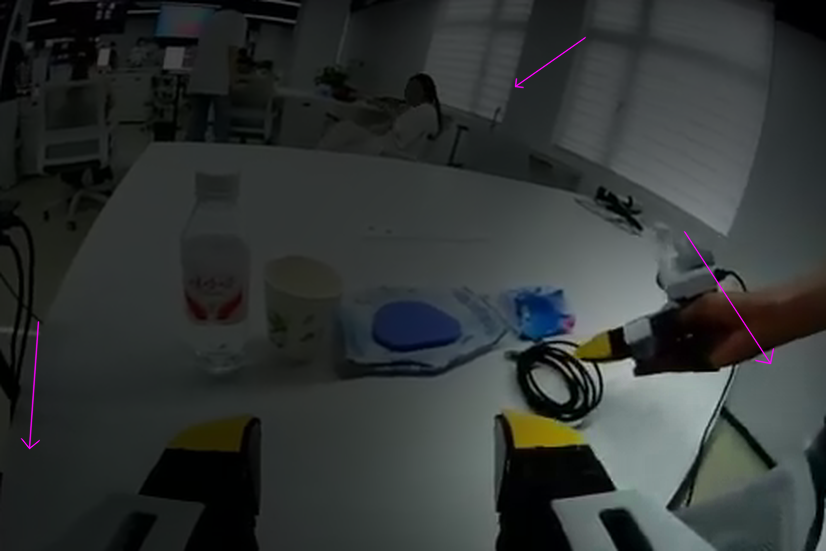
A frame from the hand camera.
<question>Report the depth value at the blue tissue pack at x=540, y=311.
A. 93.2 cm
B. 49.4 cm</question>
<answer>B</answer>
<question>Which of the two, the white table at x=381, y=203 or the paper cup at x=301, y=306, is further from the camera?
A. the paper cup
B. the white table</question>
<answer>B</answer>
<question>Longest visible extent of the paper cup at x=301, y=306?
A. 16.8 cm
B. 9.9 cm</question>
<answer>B</answer>
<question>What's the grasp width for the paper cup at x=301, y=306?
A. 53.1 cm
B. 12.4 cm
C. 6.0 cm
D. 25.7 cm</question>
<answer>C</answer>
